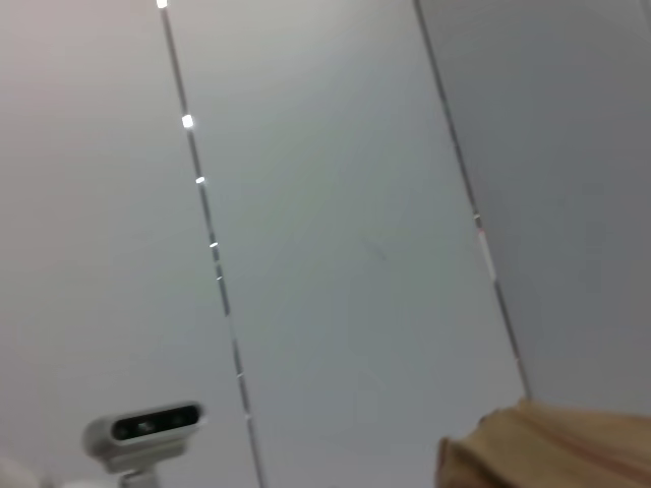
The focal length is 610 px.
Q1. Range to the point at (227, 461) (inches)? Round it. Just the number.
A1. 25

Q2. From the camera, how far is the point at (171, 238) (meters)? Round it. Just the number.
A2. 0.64

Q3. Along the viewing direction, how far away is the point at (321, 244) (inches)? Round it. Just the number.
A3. 28

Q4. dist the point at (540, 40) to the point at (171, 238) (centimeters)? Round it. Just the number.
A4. 46

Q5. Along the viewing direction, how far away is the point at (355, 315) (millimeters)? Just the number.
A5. 716

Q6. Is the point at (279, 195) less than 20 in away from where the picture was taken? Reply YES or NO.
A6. NO

